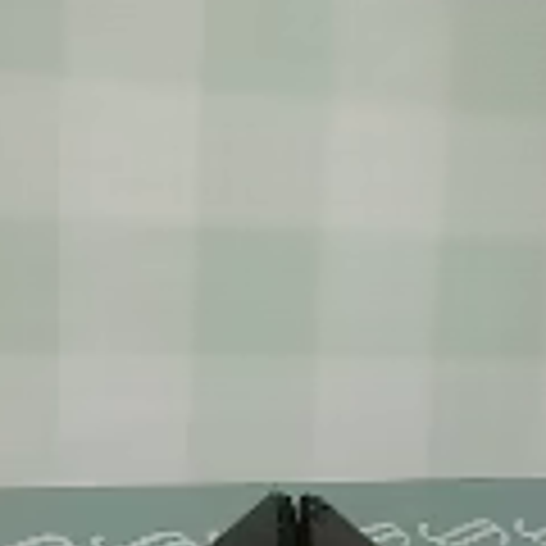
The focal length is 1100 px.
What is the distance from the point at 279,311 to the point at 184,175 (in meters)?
0.049

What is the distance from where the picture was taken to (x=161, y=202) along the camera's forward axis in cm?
31.9

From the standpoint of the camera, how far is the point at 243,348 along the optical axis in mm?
327

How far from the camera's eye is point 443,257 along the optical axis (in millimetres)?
340

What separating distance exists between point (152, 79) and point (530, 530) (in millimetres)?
186

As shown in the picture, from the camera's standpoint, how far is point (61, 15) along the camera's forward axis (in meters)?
0.311

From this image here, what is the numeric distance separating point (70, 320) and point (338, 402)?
0.085m

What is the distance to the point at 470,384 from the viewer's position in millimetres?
345

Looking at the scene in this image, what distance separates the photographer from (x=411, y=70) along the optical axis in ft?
1.101

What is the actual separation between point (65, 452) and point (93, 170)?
81mm

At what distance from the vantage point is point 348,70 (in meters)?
0.331

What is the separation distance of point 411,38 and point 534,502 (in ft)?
0.503

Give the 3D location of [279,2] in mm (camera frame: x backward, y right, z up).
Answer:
(-325, 2, 78)

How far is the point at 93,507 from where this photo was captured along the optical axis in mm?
318

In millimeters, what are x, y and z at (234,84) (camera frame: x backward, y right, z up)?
(-323, -11, 54)

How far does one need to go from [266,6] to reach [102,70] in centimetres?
5.1

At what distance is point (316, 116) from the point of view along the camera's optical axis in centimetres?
32.9

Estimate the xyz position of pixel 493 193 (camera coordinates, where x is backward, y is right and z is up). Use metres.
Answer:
(-0.344, 0.069, 0.025)
